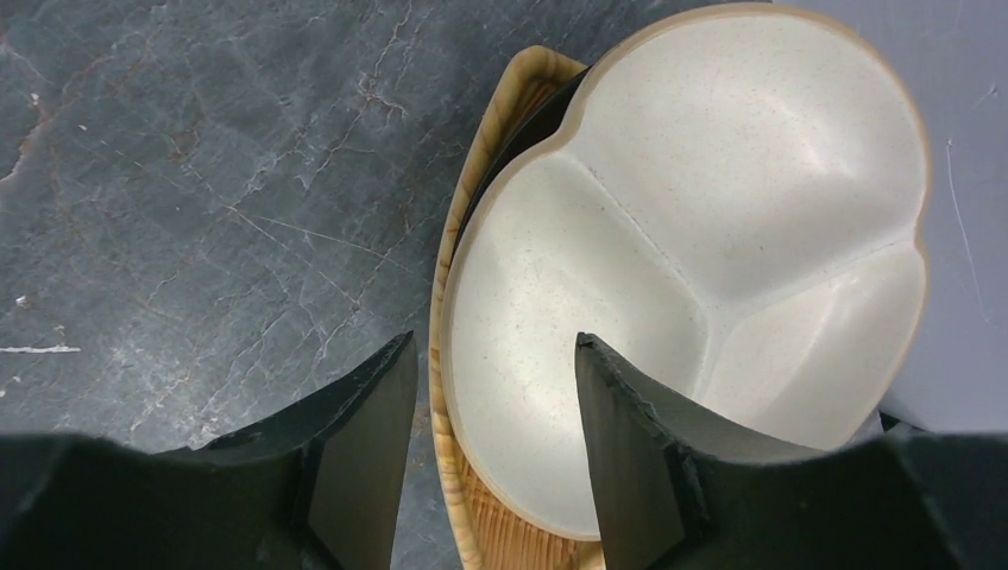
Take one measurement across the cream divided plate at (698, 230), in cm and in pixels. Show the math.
Actual size ≈ 19.3 cm
Edges: (442, 351), (929, 164)
Apparent size = sqrt((929 - 442)^2 + (351 - 164)^2) = 522 px
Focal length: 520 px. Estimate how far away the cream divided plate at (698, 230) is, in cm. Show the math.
Distance from the camera = focal length * actual size / apparent size = 520 * 19.3 / 522 = 19.2 cm
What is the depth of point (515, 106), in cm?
18.3
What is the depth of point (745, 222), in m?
0.208
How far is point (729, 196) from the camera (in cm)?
20.2
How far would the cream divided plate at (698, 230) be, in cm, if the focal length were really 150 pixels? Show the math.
Distance from the camera = focal length * actual size / apparent size = 150 * 19.3 / 522 = 5.5 cm
